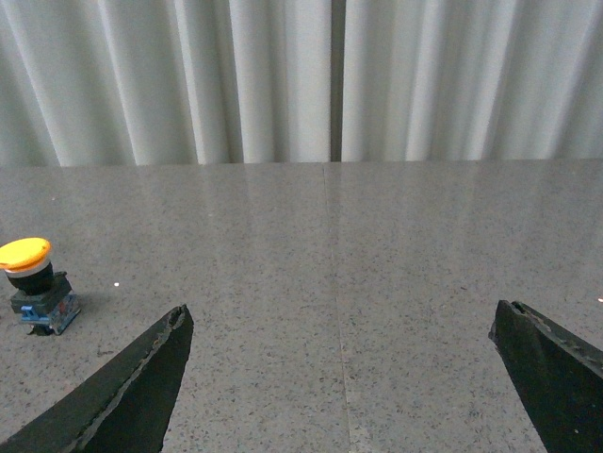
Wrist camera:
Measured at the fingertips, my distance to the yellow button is 296 millimeters.
